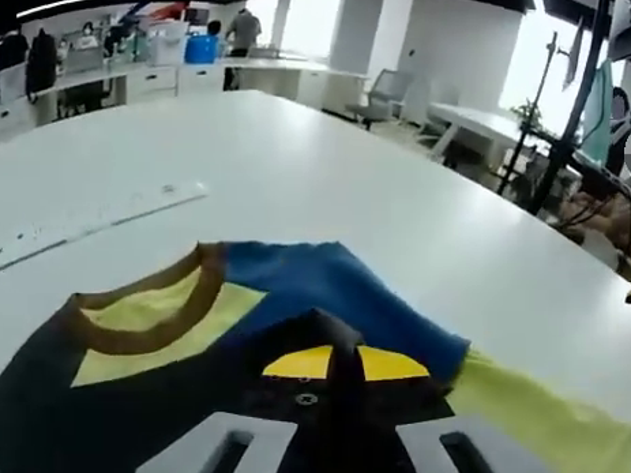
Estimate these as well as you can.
- closer to camera (the ruler seen at [98, 225] vs the spot at pixel [537, 42]): The ruler seen at [98, 225].
- closer to camera (the spot at pixel [410, 52] vs the spot at pixel [439, 85]): The spot at pixel [439, 85].
- closer to camera (the spot at pixel [466, 325] vs the spot at pixel [385, 116]): The spot at pixel [466, 325].
- closer to camera (the spot at pixel [235, 38] vs the spot at pixel [117, 206]): The spot at pixel [117, 206].
- est. distance the spot at pixel [466, 325] to the ruler seen at [98, 225]: 36 centimeters.
- real distance the spot at pixel [537, 42] to the spot at pixel [385, 116]: 282 centimeters.
- point-to-point distance the spot at pixel [410, 52]–the spot at pixel [439, 85]: 236 centimeters.
